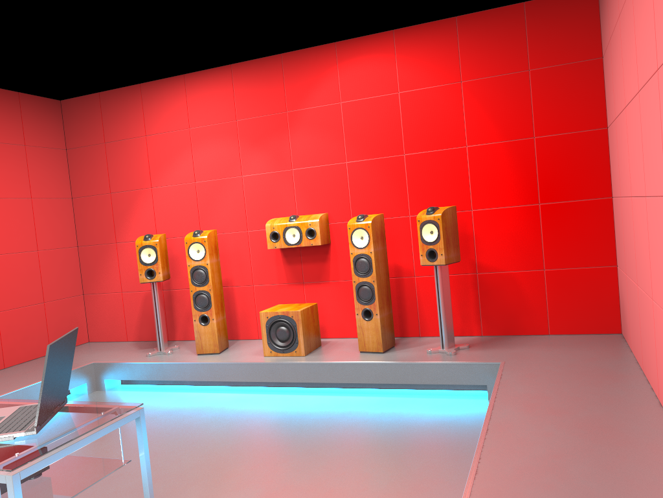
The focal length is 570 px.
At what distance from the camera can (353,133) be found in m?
4.80

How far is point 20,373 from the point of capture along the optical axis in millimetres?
4794

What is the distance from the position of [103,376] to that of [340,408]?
227 centimetres

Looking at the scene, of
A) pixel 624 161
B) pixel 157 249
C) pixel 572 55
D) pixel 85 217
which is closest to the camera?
pixel 624 161

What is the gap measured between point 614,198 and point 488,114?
1.10 metres

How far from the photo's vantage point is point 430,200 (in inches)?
182

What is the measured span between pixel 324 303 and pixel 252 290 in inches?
27.9

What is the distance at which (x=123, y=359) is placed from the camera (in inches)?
196

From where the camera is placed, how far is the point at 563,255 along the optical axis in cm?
430

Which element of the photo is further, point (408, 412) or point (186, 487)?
point (408, 412)

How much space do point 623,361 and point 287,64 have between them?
11.3 ft

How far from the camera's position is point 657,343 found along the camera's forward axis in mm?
2739

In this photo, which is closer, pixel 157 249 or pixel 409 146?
pixel 409 146

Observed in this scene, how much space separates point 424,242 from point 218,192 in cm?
212

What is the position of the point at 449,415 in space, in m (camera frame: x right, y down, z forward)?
(0.73, 1.04, 3.58)

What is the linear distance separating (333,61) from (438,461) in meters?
3.28

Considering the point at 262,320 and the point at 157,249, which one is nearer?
the point at 262,320

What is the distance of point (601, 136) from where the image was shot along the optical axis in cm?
414

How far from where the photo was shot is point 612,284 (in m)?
4.20

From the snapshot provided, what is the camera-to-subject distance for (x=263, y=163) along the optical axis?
16.8 ft

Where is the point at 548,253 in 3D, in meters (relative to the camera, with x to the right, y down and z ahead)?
(1.64, 0.04, 4.34)

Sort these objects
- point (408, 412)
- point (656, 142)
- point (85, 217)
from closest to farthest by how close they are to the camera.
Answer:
point (656, 142), point (408, 412), point (85, 217)

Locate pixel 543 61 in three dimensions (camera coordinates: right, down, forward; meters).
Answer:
(1.57, -1.38, 4.24)
